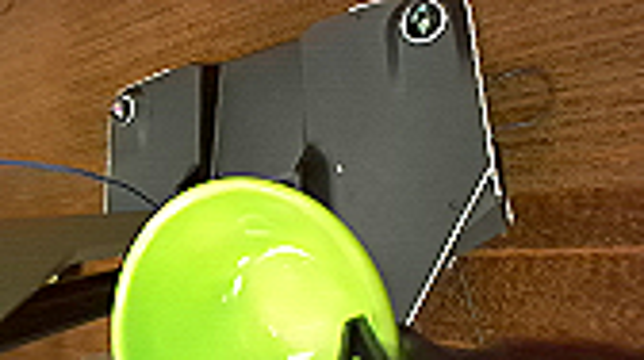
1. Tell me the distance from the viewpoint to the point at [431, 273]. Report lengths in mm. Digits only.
386
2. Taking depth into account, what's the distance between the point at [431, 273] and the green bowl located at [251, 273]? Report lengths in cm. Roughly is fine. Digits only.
28
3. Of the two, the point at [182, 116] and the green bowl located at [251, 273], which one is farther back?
point at [182, 116]
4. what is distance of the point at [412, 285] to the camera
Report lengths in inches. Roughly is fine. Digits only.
15
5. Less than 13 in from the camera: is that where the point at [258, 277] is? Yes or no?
Yes
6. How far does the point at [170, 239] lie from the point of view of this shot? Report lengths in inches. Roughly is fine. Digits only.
6
